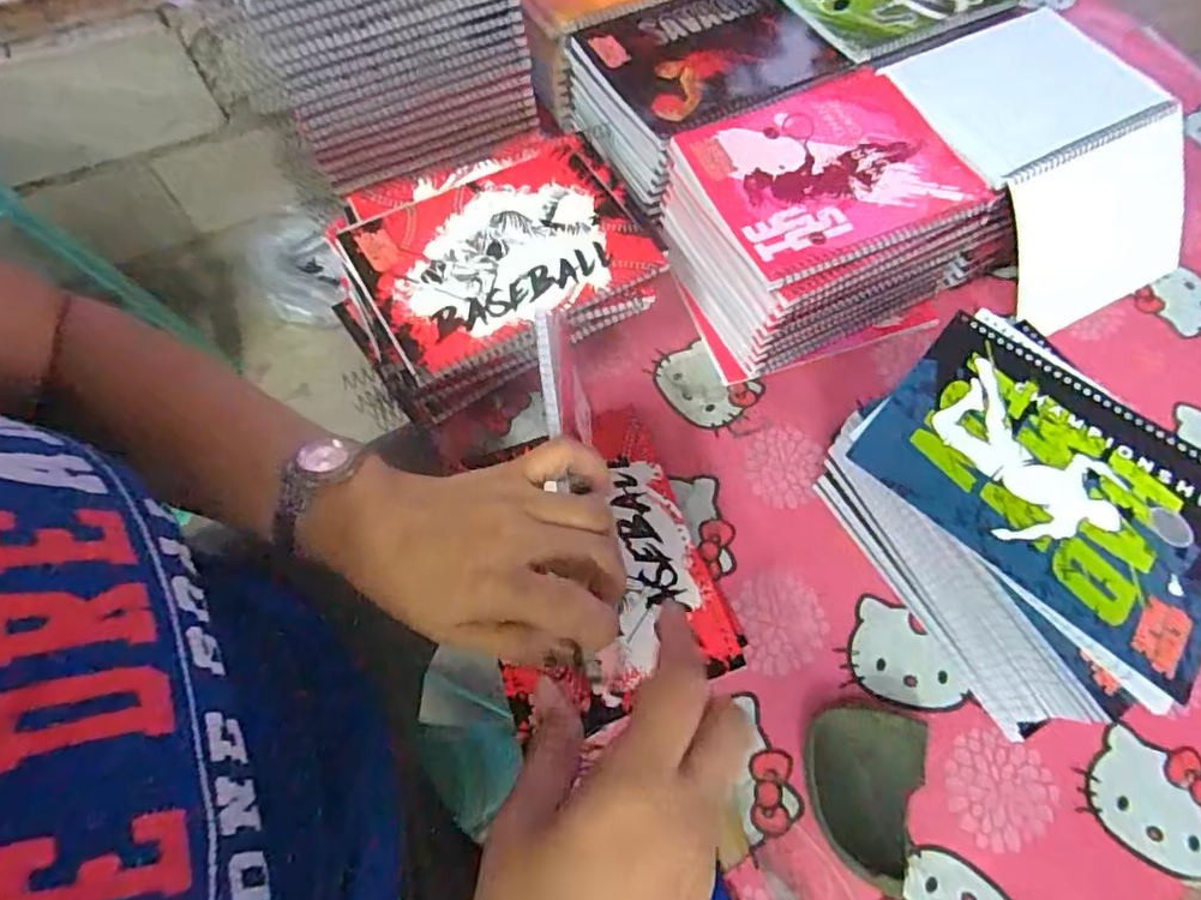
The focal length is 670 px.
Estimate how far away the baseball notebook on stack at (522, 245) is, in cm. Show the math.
Endpoints: (373, 319), (632, 214)
True size ≈ 20.9 cm
Size in the image = √((632 − 373)² + (319 − 214)²) = 279 px
Depth = focal length × true size ÷ size in the image = 670 × 20.9 ÷ 279 = 50.2 cm
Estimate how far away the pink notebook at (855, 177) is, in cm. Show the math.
Endpoints: (672, 142), (997, 200)
True size ≈ 25.2 cm
Size in the image = √((997 − 672)² + (200 − 142)²) = 330 px
Depth = focal length × true size ÷ size in the image = 670 × 25.2 ÷ 330 = 51.2 cm
